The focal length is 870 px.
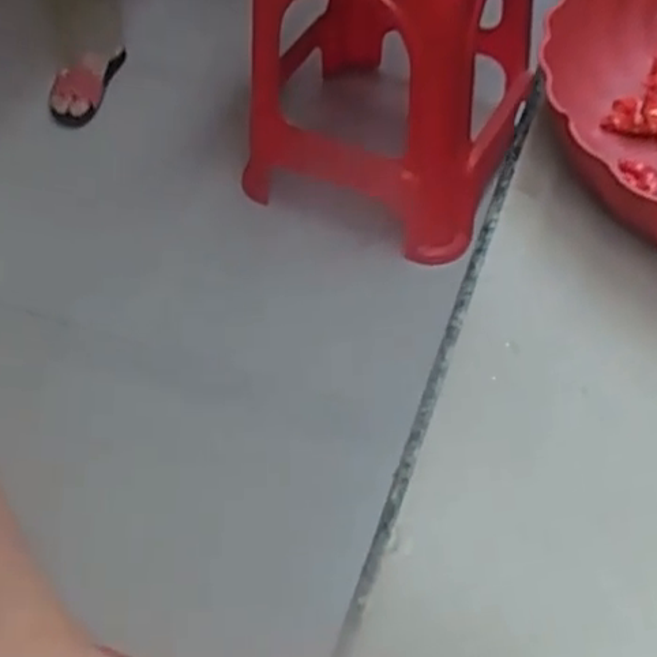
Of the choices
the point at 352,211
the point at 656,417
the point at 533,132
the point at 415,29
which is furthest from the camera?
the point at 352,211

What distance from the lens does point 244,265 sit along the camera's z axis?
1630 mm

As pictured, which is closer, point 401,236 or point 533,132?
point 533,132

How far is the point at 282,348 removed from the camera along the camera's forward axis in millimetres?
1624

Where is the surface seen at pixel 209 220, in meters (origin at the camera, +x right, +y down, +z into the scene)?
(-0.223, -0.202, 1.637)

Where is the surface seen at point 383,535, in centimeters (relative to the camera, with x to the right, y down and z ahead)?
(2.1, 7.8, 33.1)

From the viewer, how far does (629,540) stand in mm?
326

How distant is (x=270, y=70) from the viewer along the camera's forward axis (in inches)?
50.97

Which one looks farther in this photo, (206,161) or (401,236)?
(206,161)

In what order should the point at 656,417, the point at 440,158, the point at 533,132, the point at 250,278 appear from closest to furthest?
the point at 656,417
the point at 533,132
the point at 440,158
the point at 250,278

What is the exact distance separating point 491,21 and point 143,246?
29.83 inches

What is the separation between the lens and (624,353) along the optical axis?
1.236ft

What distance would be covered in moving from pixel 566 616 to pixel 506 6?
1149 mm

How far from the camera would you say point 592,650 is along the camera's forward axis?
0.304 meters

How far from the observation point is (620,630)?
306 mm

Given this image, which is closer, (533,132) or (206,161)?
(533,132)

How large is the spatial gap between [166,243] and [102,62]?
34.2cm

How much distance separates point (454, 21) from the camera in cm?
107.1

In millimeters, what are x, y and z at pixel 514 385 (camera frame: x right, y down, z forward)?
(79, 24, 368)

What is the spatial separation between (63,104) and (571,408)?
55.10 inches

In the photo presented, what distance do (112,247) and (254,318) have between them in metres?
0.308

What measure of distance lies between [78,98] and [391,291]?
0.655 meters

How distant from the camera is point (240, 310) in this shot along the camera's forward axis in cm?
165.7
